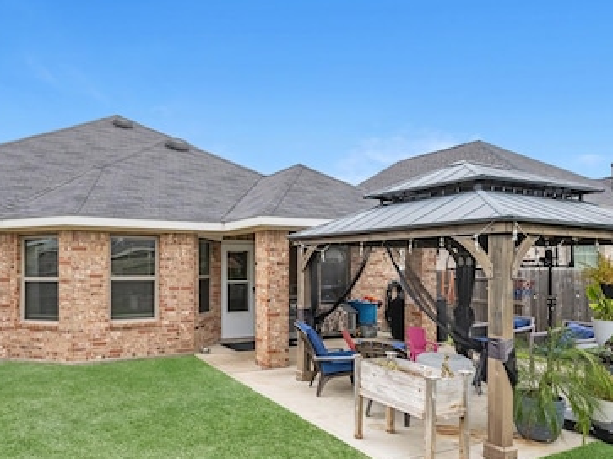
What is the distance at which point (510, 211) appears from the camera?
5.67m

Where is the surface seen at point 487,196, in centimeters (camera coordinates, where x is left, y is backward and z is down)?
(-214, -660, -38)

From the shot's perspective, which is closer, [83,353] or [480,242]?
[480,242]

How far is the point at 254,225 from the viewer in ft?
30.9

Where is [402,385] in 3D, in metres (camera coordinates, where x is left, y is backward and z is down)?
(-0.96, -5.30, 1.62)

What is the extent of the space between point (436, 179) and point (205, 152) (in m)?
8.31

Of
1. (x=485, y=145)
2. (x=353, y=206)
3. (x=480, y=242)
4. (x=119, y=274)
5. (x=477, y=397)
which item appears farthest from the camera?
(x=485, y=145)

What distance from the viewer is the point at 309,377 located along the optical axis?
8.48m

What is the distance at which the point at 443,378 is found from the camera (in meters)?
5.10

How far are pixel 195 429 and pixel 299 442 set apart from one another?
4.15 feet

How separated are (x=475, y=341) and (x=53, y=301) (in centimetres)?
759

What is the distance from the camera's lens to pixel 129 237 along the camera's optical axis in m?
9.81

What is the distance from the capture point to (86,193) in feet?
32.1

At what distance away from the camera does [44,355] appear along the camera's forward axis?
904 cm

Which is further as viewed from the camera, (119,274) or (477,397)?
(119,274)

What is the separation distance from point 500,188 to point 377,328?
5549 mm

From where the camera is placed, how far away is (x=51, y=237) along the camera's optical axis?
9.29 m

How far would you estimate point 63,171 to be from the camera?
1111 cm

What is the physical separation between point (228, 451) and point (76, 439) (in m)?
1.76

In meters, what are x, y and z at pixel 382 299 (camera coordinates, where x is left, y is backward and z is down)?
(-1.77, -12.52, 1.73)

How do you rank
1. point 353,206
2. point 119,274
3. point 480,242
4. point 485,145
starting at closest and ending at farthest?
point 480,242 < point 119,274 < point 353,206 < point 485,145

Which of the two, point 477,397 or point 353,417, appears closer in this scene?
point 353,417

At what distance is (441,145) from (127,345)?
20.9 meters
